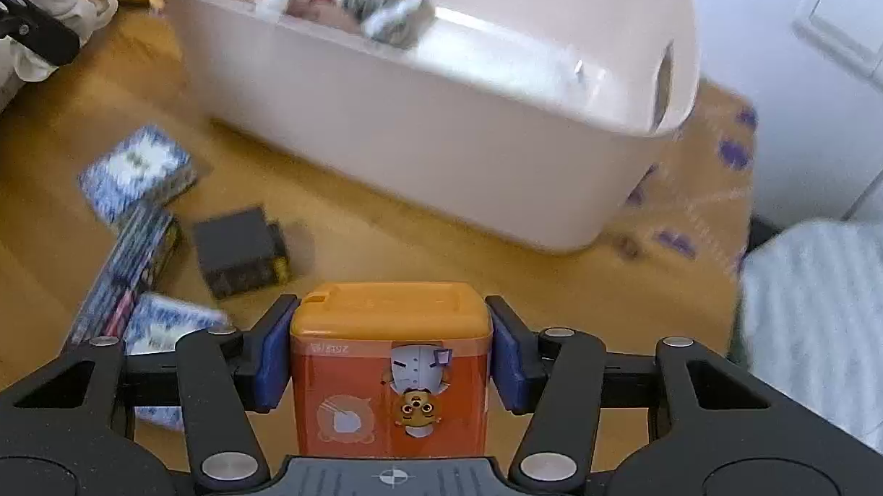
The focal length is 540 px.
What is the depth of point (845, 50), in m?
0.303
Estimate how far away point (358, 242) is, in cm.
30.2
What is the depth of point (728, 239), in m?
0.307
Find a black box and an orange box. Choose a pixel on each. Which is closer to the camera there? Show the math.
Black box: at (240, 248), depth: about 25.9 cm
Orange box: at (390, 372), depth: about 10.6 cm
Compare the depths: 10.6 < 25.9
Closer: orange box
